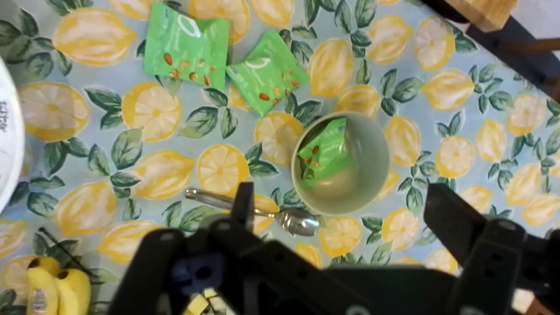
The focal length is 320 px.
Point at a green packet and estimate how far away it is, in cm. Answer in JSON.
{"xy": [185, 56], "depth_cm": 40.1}
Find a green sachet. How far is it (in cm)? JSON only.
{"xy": [325, 154], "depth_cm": 45.8}
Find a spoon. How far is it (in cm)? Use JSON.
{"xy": [296, 220], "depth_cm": 49.1}
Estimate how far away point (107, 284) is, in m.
0.458
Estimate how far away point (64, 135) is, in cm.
40.7
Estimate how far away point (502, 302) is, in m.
0.073
